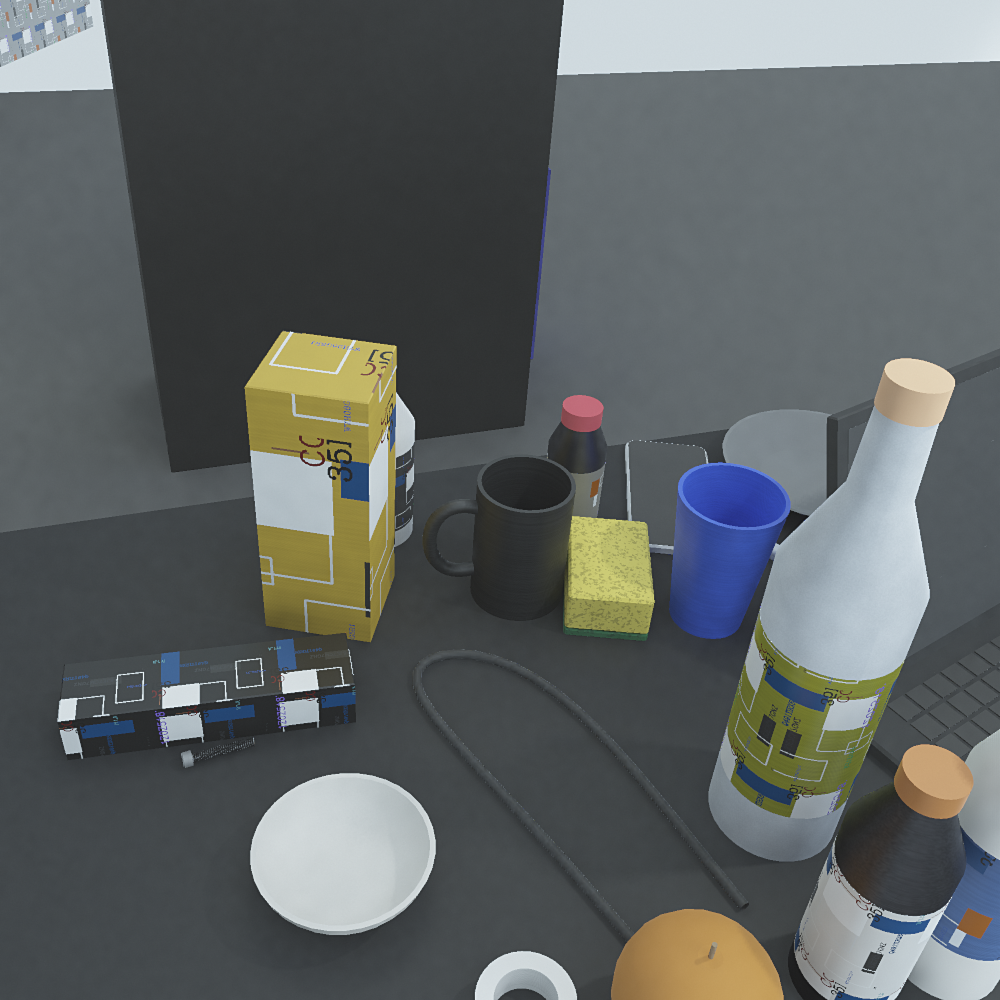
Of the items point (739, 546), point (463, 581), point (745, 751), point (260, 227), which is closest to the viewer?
point (745, 751)

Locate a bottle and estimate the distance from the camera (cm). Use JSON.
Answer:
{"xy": [884, 882], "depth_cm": 48.3}

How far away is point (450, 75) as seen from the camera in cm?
210.5

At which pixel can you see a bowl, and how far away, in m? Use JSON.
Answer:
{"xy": [342, 853], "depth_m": 0.605}

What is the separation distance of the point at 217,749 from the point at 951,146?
4831 mm

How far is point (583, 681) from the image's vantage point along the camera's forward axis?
28.62 inches

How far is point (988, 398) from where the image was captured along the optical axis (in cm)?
71.1

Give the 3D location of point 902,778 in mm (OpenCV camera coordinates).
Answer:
(175, 121, 472)

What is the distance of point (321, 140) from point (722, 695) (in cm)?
167.9

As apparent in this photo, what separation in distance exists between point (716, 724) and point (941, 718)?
0.146 metres

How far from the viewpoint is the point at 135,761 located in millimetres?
650

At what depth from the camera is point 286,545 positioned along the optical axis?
2.301 feet

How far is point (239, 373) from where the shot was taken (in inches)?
92.11

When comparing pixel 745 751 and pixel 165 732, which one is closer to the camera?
pixel 745 751

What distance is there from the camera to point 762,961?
1.643 feet

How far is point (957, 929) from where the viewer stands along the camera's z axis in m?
0.532

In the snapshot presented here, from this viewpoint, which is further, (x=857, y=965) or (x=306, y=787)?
(x=306, y=787)

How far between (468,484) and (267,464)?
0.260 meters

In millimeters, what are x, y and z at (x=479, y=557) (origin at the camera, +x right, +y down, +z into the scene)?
(-14, 40, 756)
